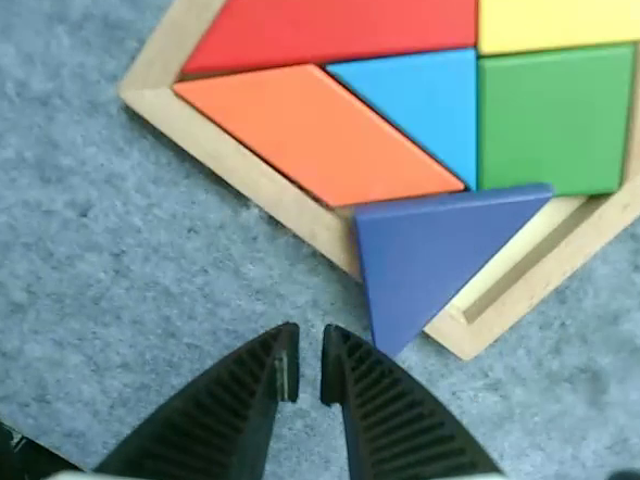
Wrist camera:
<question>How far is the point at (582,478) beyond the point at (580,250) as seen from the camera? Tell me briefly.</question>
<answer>The point at (582,478) is farther by 3.8 cm.</answer>
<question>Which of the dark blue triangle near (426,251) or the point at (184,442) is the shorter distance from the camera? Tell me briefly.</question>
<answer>That's the point at (184,442).</answer>
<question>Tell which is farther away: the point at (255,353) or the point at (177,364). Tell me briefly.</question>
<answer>The farther one is the point at (177,364).</answer>
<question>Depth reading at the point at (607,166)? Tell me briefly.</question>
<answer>Looks like 12.0 cm.</answer>
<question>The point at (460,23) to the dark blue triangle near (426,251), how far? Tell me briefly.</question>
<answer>roughly 5.4 cm</answer>
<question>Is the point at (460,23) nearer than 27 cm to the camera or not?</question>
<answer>Yes</answer>
